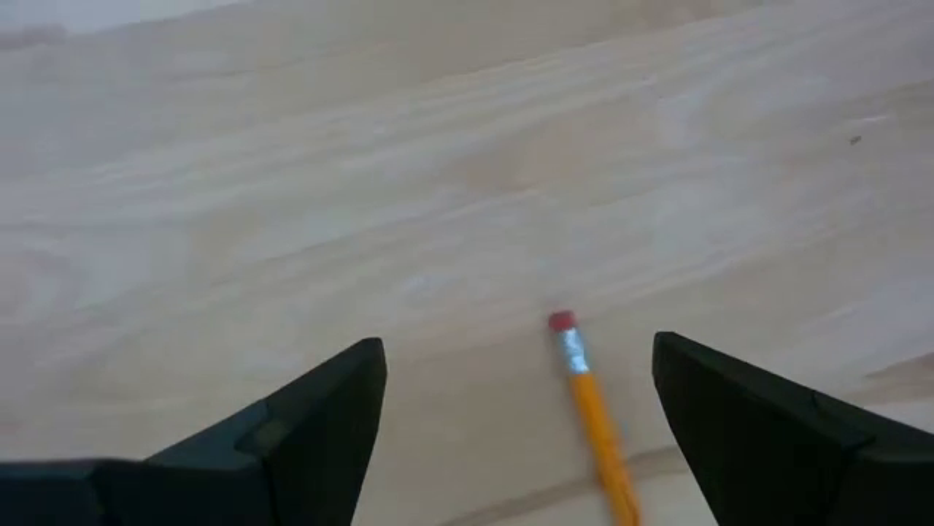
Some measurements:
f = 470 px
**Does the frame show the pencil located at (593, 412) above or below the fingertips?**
In the frame, the pencil located at (593, 412) is below the fingertips.

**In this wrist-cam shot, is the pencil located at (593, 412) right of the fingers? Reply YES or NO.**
YES

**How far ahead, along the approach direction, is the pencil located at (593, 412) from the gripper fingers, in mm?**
28 millimetres in the pointing direction.

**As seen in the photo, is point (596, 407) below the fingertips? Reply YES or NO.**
YES.

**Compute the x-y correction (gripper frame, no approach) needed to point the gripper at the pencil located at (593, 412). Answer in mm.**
Shift 28 millimetres right and 39 millimetres down.

